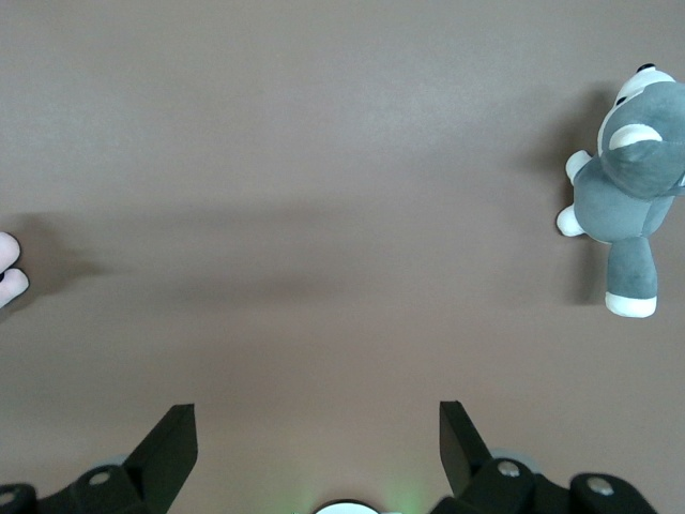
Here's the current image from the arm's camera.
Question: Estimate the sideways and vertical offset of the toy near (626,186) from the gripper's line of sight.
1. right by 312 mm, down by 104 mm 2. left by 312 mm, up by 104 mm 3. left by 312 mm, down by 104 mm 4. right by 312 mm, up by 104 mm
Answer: 4

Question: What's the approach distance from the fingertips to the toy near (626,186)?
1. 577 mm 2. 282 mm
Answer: 2

